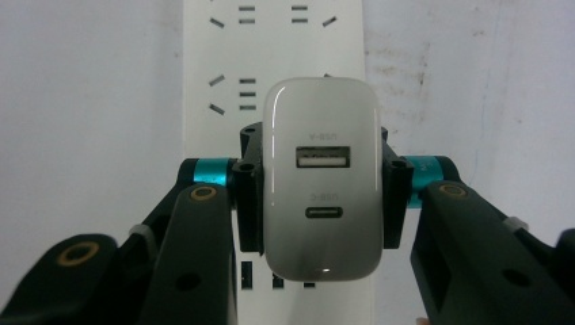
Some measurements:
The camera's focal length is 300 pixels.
> Quick one: is the white adapter located at (x=322, y=129) under 16 millimeters wide?
no
> Roughly how long would you say the white adapter located at (x=322, y=129) is (mm)?
63 millimeters
> What is the direct line distance between the power strip located at (x=258, y=42) and the white adapter located at (x=322, y=129) (mm)?
70 millimeters
